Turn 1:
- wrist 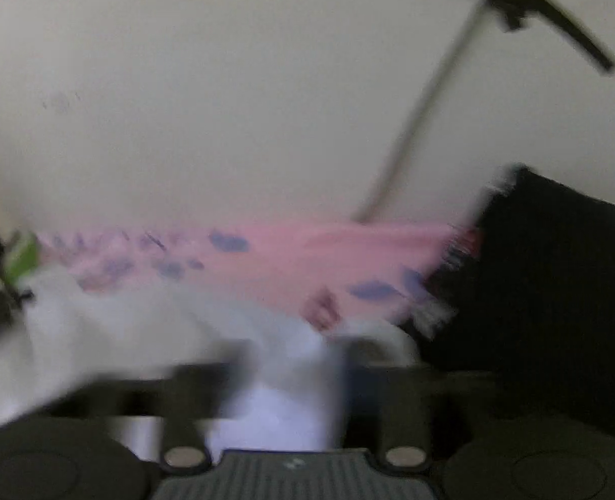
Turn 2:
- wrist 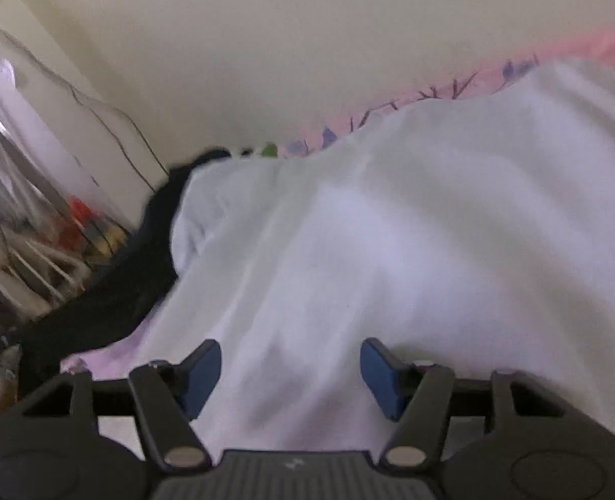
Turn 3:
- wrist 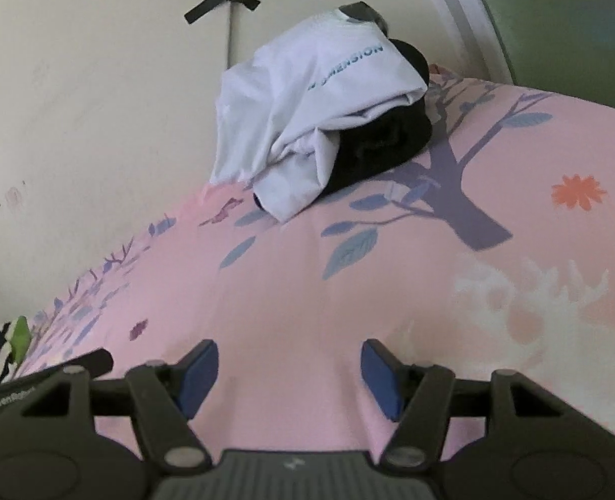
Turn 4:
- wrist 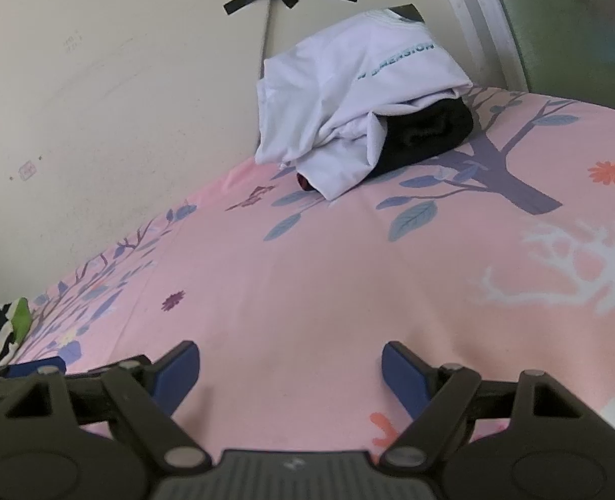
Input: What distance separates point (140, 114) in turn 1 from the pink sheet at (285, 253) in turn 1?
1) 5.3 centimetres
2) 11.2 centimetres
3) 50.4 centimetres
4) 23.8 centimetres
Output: 4
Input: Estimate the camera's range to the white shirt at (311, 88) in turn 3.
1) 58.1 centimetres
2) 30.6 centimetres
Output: 2
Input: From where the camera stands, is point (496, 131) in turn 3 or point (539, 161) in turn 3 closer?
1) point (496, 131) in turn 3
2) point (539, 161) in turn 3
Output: 2
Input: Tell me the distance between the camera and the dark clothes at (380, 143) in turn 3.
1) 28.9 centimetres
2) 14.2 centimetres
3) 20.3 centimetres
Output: 1
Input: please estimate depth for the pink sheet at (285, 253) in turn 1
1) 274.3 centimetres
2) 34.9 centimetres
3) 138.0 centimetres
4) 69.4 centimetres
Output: 2
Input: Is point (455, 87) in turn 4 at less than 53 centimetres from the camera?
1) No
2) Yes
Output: 2
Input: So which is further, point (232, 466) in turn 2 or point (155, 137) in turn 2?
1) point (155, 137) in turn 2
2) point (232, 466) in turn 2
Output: 1
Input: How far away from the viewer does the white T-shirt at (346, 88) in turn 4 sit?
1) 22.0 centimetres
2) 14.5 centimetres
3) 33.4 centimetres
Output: 3
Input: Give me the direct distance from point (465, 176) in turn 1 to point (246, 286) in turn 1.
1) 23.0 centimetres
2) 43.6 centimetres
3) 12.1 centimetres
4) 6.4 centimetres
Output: 1
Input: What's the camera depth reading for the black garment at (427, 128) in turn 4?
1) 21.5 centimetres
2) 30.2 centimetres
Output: 2
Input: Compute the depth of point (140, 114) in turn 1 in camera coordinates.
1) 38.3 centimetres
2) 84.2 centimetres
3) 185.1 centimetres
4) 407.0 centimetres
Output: 1
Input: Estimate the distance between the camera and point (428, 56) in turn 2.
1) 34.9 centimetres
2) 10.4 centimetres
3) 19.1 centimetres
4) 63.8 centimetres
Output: 1
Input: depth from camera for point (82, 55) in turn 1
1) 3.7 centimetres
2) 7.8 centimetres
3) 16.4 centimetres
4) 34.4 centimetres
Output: 4
